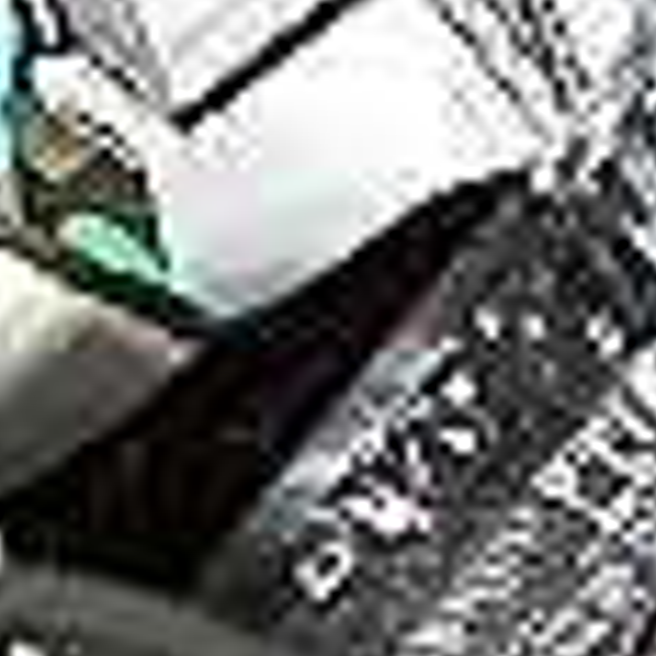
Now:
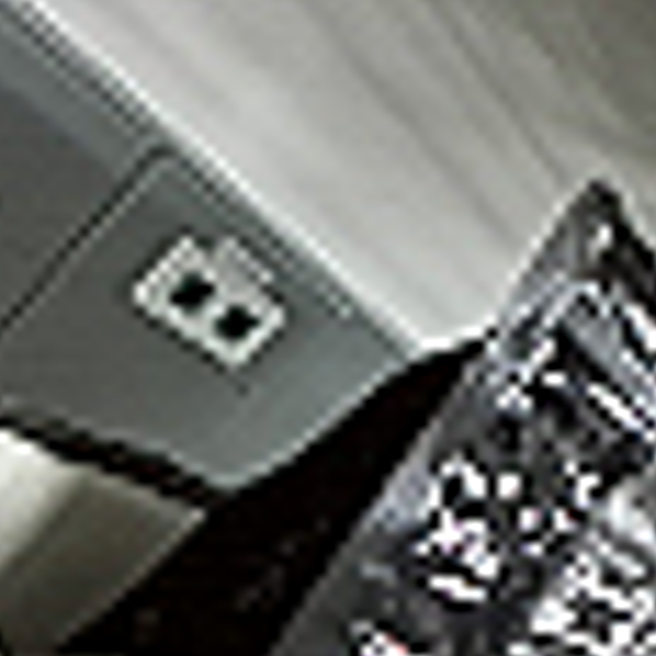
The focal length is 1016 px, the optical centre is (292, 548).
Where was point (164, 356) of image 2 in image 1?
out of view
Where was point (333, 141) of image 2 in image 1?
out of view
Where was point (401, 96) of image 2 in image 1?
out of view
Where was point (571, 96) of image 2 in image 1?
out of view
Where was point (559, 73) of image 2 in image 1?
out of view
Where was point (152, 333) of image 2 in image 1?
out of view
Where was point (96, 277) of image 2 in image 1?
out of view
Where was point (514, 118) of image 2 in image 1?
out of view
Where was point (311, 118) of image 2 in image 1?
out of view
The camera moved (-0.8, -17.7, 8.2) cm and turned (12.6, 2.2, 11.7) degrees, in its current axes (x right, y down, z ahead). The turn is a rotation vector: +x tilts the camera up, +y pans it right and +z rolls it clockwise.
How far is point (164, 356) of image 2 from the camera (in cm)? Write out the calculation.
Match in image 1: out of view, so can't triangulate
Depth by eye ~ 45.5 cm
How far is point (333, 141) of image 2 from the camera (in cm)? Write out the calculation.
Match in image 1: out of view, so can't triangulate
Depth by eye ~ 46.2 cm
